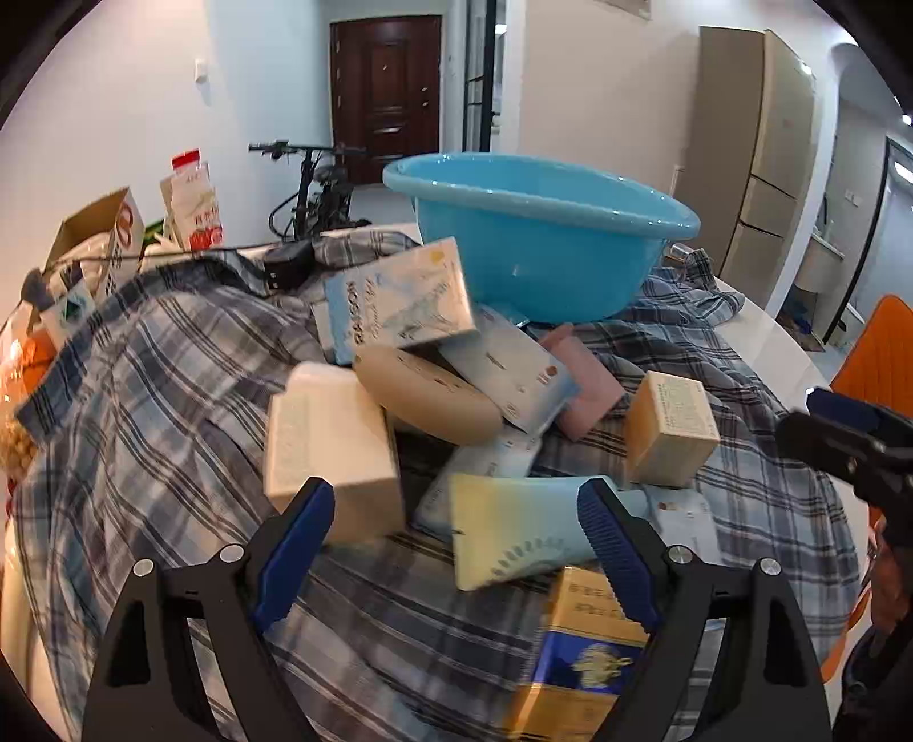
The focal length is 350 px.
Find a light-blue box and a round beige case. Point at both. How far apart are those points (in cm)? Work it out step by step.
Light-blue box: pixel (400, 303), depth ≈ 19.3 cm
Round beige case: pixel (428, 400), depth ≈ 14.3 cm
Difference across the image ≈ 5.6 cm
Depth difference = 19.3 - 14.3 = 5.0 cm
Total distance = sqrt(difference across the image^2 + depth difference^2) = sqrt(5.6^2 + 5.0^2) = 7.5 cm
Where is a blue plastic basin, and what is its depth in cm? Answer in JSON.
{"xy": [542, 229], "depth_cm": 20.8}
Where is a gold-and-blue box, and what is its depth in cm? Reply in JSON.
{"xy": [582, 657], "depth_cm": 10.3}
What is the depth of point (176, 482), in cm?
15.2
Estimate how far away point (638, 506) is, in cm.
16.7
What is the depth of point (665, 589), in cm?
5.9
